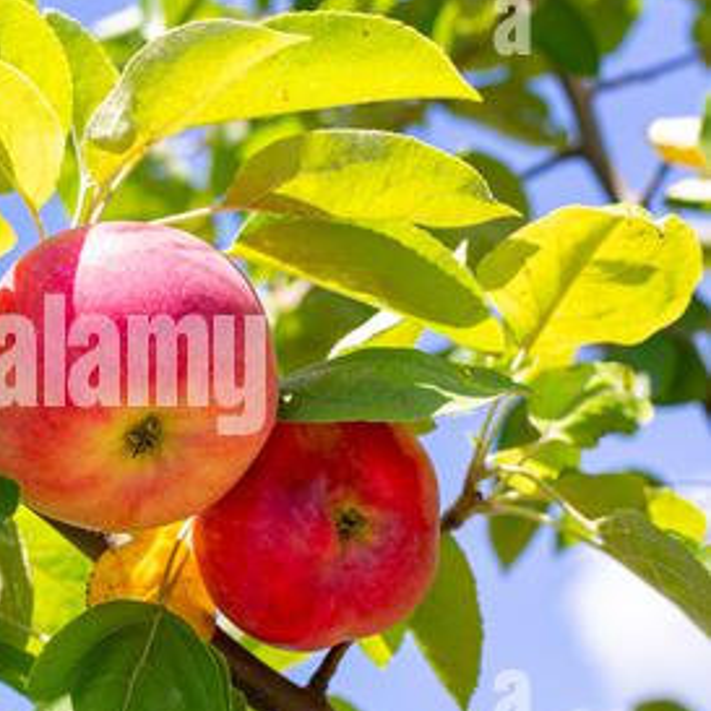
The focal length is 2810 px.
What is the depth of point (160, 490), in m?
0.662
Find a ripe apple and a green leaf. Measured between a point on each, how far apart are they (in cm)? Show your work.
Ripe apple: at (121, 376), depth ~ 64.0 cm
Green leaf: at (363, 181), depth ~ 67.3 cm
Difference in the image plane ~ 7.5 cm
Depth difference = 67.3 - 64.0 = 3.3 cm
Straight-line distance = sqrt(difference in the image plane**2 + depth difference**2) = sqrt(7.5**2 + 3.3**2) = 8.2 cm
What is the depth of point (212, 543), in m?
0.702
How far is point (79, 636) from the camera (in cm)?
67.7
